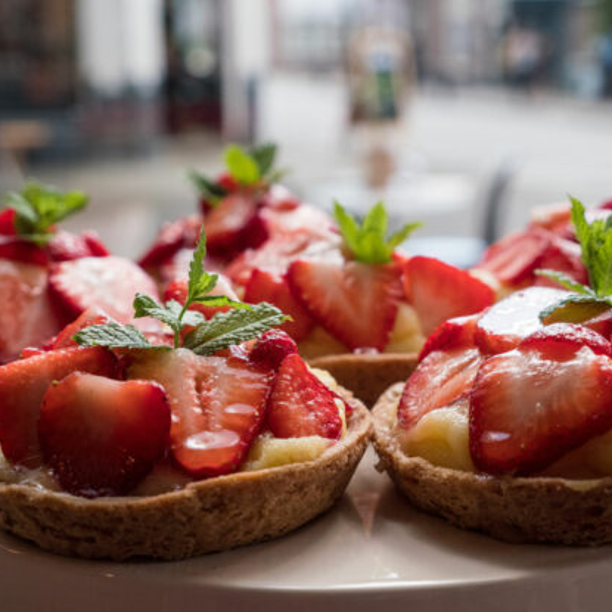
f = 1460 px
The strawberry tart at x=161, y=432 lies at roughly 32.6 centimetres from the camera.
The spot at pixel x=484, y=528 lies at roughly 33.7 centimetres from the camera.
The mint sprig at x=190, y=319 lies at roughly 35.0 centimetres from the camera.
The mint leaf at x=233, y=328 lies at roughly 34.5 centimetres from the camera.
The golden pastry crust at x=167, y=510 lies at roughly 32.2 centimetres from the camera.
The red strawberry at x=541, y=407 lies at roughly 32.5 centimetres from the camera.
